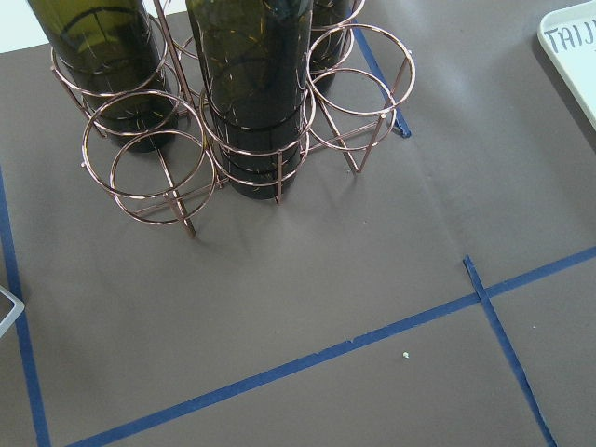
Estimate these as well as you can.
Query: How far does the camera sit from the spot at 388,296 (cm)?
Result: Depth: 40.4cm.
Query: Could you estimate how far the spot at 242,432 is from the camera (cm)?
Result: Close to 36.2cm.
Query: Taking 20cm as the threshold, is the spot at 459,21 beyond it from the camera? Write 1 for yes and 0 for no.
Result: 1
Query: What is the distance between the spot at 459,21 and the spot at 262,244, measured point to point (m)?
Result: That's roughly 0.355m.
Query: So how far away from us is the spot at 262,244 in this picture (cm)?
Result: The spot at 262,244 sits about 41.1cm away.
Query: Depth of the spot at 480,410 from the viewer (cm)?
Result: It's 37.9cm away.
